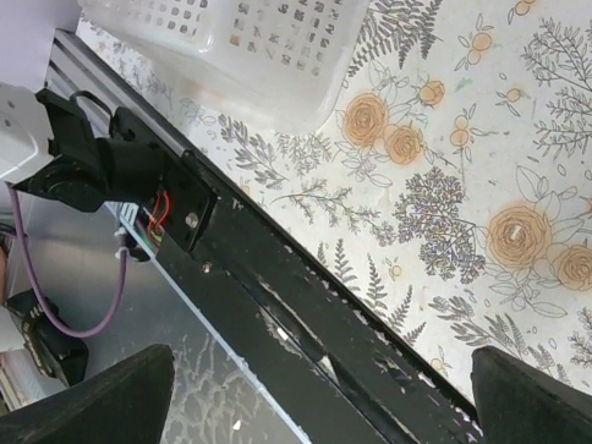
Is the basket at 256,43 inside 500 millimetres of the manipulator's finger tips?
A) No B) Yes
B) Yes

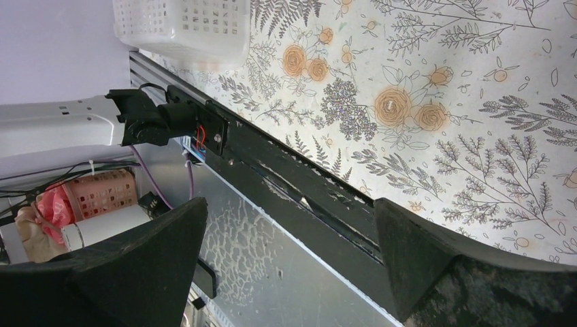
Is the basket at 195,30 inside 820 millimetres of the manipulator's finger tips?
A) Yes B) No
A) Yes

